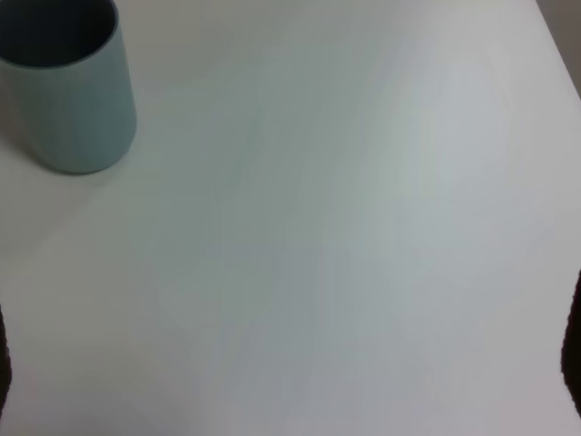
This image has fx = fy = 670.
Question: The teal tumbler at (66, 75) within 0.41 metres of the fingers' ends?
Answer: Yes.

